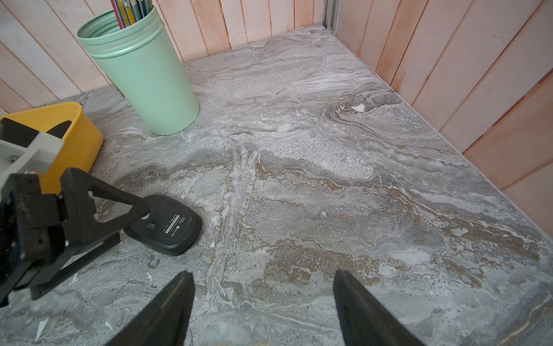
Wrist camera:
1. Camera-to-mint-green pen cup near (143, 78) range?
That's 28.7 cm.
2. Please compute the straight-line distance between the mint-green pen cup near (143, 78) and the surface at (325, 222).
approx 32.0 cm
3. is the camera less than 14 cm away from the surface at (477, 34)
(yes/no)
no
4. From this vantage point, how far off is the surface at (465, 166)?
25.4 cm from the camera.
